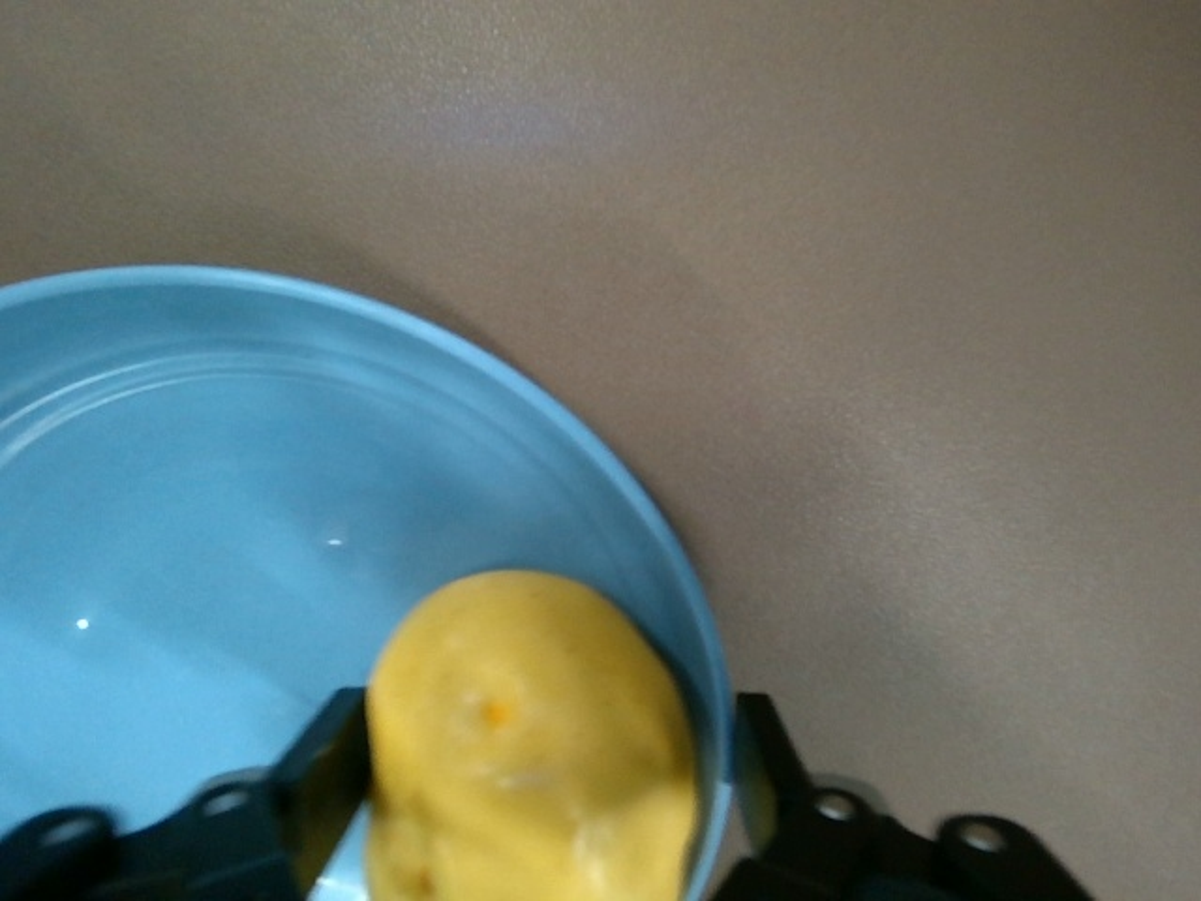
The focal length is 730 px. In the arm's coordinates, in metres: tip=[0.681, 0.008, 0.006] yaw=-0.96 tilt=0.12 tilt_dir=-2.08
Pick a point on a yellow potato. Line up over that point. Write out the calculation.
Yellow potato: pixel (535, 761)
Where the gripper would land: (557, 717)
Offset right in the image ~ -0.003 m
Offset up in the image ~ 0.020 m (measured parallel to the ground, though from here the point appears below the landing spot)
Image right, in the arm's axes = (cos(yaw), sin(yaw)) = (cos(-0.96), sin(-0.96)) = (0.574, -0.819)
Image up, in the arm's axes = (-sin(yaw), cos(yaw)) = (0.819, 0.574)
Move = offset right * image right + offset up * image up = -0.003 * (0.574, -0.819) + 0.020 * (0.819, 0.574) = (0.015, 0.014) m
New position = tip + move = (0.681, 0.008) + (0.015, 0.014) = (0.696, 0.022) m
Distance to move = sqrt(0.015**2 + 0.014**2) = 0.021 m
Already lined up (within 0.02 m)? 0.021 >= 0.02, so no
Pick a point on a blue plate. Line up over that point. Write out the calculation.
Blue plate: pixel (252, 460)
Where the gripper would land: (557, 717)
Offset right in the image ~ -0.063 m
Offset up in the image ~ 0.060 m
Image right, in the arm's axes = (cos(yaw), sin(yaw)) = (cos(-0.96), sin(-0.96)) = (0.574, -0.819)
Image up, in the arm's axes = (-sin(yaw), cos(yaw)) = (0.819, 0.574)
Move = offset right * image right + offset up * image up = -0.063 * (0.574, -0.819) + 0.060 * (0.819, 0.574) = (0.013, 0.086) m
New position = tip + move = (0.681, 0.008) + (0.013, 0.086) = (0.694, 0.094) m
Distance to move = sqrt(0.013**2 + 0.086**2) = 0.087 m
Already lined up (within 0.02 m)? 0.087 >= 0.02, so no
